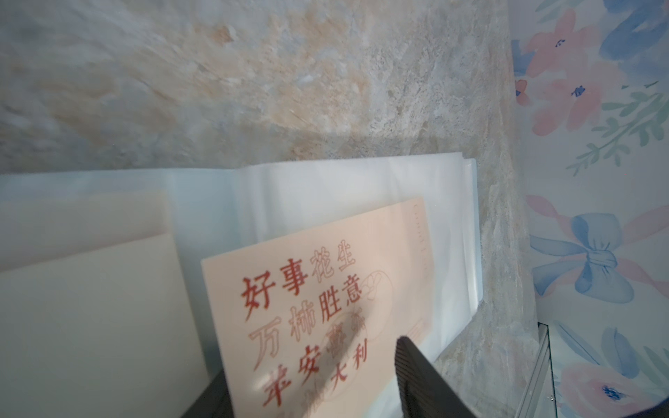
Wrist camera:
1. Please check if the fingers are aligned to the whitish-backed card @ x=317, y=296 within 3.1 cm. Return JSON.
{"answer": true}
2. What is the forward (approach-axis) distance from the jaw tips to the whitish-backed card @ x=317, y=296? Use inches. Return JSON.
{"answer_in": 0.3}
